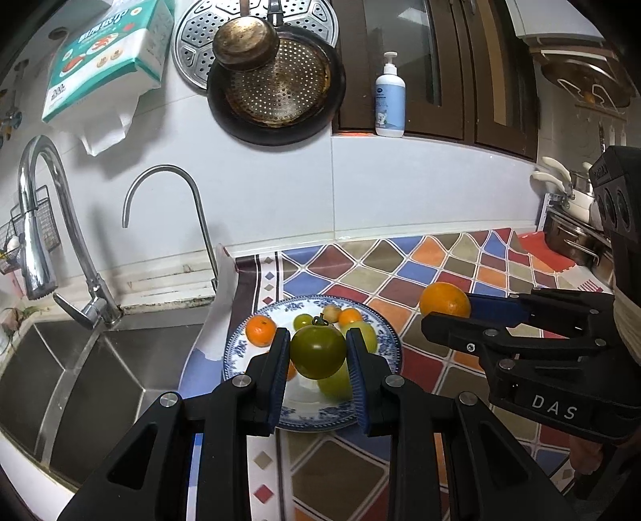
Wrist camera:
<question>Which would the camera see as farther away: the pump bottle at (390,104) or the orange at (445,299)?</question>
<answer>The pump bottle.</answer>
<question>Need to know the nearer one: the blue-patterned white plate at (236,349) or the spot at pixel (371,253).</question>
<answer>The blue-patterned white plate at (236,349).</answer>
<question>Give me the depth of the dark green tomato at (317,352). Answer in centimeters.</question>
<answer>10.9 centimeters.</answer>
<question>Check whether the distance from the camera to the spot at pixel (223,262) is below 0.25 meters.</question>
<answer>No.</answer>
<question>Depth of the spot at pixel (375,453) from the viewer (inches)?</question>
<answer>7.2 inches.</answer>
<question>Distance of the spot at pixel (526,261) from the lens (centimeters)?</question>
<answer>46.5 centimeters.</answer>
